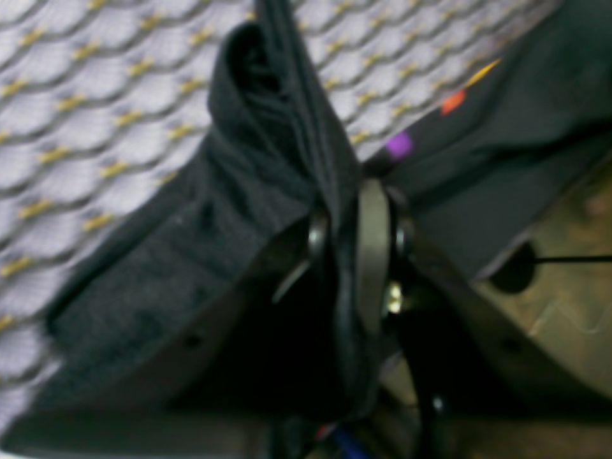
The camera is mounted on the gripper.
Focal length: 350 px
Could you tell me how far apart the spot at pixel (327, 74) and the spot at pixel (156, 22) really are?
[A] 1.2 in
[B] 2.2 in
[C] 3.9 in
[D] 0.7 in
C
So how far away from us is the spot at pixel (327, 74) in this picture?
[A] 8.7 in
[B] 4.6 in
A
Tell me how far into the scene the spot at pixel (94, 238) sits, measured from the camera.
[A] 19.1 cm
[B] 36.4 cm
A
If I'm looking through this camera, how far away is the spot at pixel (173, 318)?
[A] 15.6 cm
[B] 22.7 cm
A
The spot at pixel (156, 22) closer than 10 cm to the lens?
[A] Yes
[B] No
B
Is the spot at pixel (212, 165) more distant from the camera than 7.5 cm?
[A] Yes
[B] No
A
